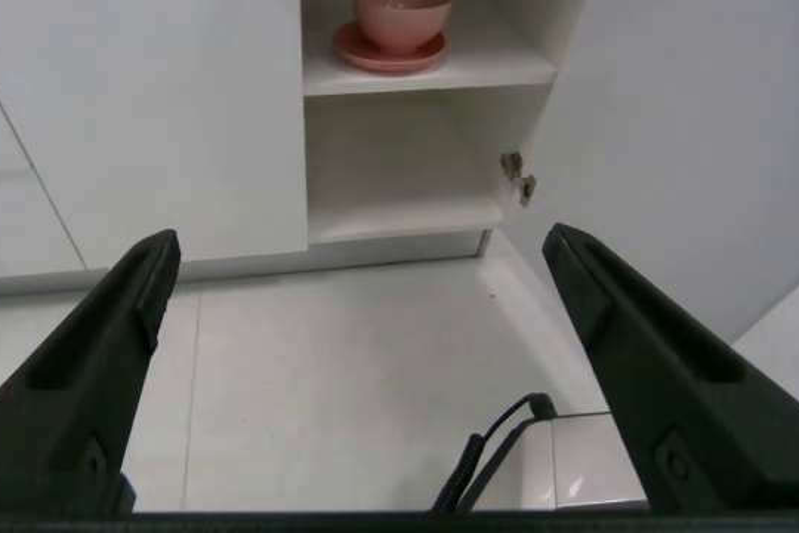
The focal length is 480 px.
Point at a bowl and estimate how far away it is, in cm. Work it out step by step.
Position in the image: (400, 22)
Edge pixels: (360, 28), (443, 28)
Size in the image = 443 - 360 = 83 px
True size ≈ 11.8 cm
Depth = focal length * true size / size in the image = 480 * 11.8 / 83 = 68.2 cm
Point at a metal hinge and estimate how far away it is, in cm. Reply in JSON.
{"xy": [512, 160], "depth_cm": 81.7}
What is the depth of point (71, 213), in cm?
72.0
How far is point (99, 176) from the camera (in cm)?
68.0
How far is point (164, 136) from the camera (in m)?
0.65
